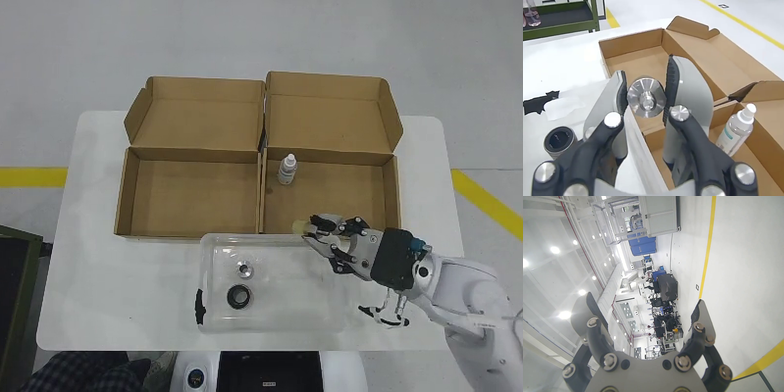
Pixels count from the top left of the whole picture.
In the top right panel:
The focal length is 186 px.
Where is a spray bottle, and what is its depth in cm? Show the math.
Position in the image: (735, 128)
Edge pixels: (728, 120), (748, 135)
Span in pixels = sqrt((748 - 728)**2 + (135 - 120)**2) = 25 px
True span ~ 4.2 cm
Distance = focal length * true span / span in pixels = 186 * 4.2 / 25 = 31.2 cm
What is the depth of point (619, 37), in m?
0.56
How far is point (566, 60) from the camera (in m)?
0.58
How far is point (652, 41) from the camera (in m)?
0.62
